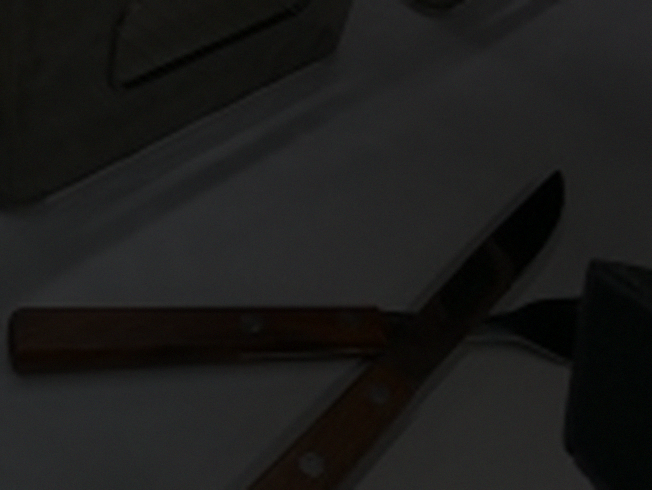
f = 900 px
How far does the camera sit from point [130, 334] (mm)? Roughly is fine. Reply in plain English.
Roughly 223 millimetres.
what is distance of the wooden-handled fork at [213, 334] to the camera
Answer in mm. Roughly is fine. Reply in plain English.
Approximately 230 millimetres.
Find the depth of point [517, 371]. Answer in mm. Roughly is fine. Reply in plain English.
Estimated at 259 millimetres.
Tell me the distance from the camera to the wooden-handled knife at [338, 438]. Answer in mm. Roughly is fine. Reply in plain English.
About 218 millimetres from the camera.
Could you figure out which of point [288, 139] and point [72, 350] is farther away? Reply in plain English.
Point [288, 139], I'd say.
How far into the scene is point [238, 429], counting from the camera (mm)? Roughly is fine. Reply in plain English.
Depth: 224 millimetres.
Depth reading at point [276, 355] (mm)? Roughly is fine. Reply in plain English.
236 millimetres or so.
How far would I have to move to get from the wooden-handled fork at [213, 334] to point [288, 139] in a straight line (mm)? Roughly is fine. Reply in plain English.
Looks like 93 millimetres.
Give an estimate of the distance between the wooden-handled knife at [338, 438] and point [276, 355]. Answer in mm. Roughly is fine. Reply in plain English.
About 29 millimetres apart.
